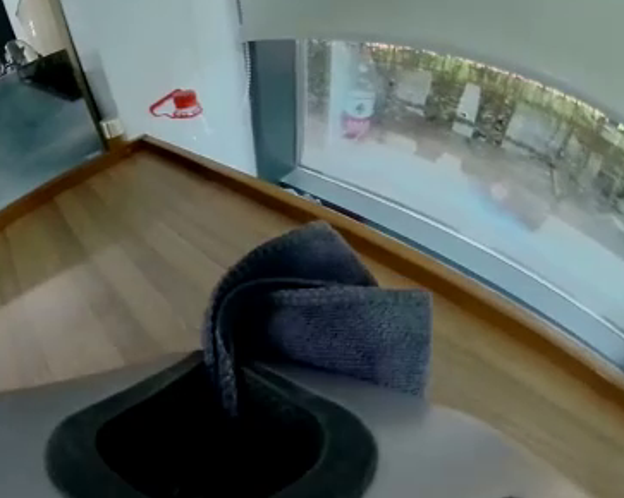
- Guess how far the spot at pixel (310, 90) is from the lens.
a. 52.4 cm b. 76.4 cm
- a
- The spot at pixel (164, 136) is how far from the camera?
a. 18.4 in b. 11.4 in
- b
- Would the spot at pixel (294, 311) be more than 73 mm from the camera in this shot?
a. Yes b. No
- a
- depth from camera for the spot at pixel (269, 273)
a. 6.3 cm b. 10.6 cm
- b
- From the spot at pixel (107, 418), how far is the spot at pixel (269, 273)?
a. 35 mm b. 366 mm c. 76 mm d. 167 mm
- c
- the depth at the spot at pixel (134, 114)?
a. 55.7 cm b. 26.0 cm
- b
